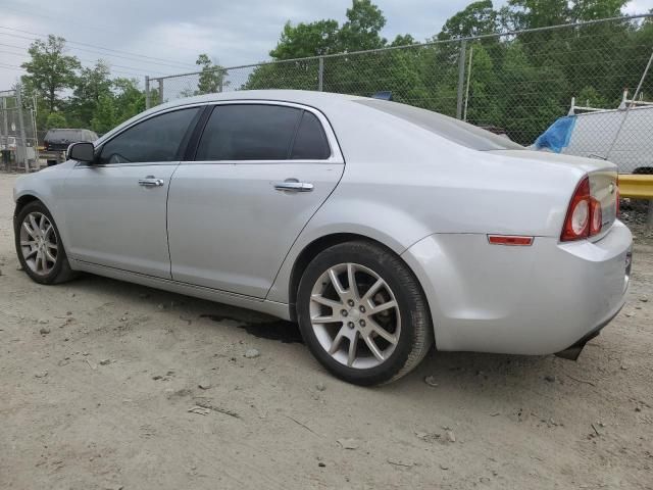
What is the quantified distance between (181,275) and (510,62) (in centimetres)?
641

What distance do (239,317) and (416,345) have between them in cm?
168

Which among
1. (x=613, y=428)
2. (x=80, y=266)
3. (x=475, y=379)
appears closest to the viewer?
(x=613, y=428)

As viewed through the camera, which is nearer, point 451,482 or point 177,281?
point 451,482

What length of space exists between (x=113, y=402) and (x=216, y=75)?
9233 millimetres

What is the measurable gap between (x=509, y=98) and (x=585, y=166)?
6.04 metres

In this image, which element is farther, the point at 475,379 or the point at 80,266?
the point at 80,266

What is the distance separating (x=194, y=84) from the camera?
11203 millimetres

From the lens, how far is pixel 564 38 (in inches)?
285

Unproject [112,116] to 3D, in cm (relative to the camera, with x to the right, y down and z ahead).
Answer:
(-2094, -1254, 5372)

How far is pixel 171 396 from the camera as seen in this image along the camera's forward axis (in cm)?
276

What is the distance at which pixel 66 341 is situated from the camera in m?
3.45

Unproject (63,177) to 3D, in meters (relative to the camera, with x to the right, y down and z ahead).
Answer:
(-2.08, -0.54, 4.33)

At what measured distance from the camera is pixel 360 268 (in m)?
2.79

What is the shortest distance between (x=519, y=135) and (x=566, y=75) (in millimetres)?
1044

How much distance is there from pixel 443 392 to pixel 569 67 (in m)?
6.45

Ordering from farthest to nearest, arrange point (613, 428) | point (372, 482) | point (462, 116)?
1. point (462, 116)
2. point (613, 428)
3. point (372, 482)

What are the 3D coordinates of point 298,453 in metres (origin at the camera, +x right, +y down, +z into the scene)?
(-0.12, 0.88, 2.32)

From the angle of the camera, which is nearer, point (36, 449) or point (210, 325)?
point (36, 449)

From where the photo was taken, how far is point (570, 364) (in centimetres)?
323

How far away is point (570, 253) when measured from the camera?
2.34 m

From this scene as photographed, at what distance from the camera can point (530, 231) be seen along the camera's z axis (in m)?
2.36

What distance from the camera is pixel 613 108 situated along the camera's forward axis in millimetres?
8875
